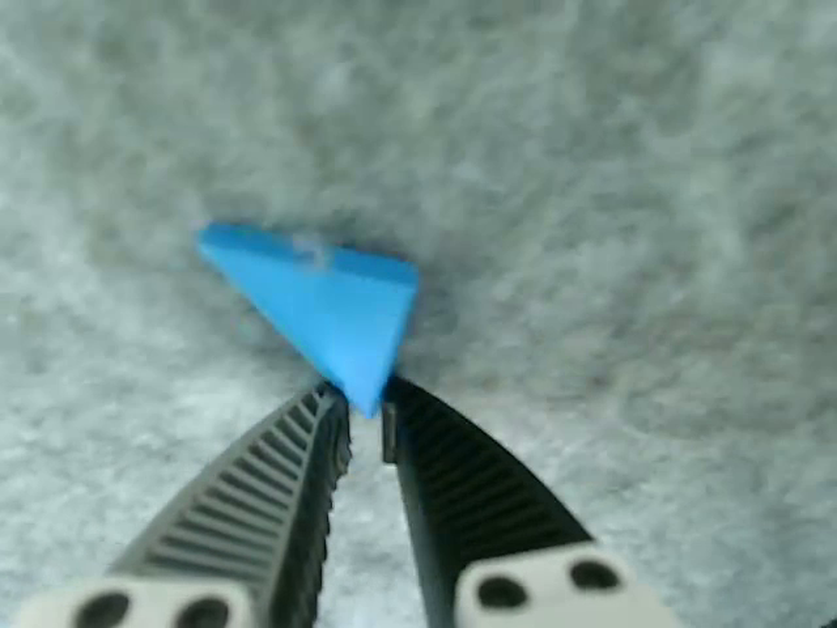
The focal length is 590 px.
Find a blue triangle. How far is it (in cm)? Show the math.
Location: (321, 298)
Edge pixels: (279, 332), (359, 251)
Span in pixels = √((359 - 279)² + (332 - 251)²) = 114 px
Actual span ≈ 1.9 cm
Distance = focal length · actual span / span in pixels = 590 · 1.9 / 114 = 9.8 cm
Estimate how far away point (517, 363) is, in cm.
11.0
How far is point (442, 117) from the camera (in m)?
0.085
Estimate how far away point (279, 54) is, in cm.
7.7
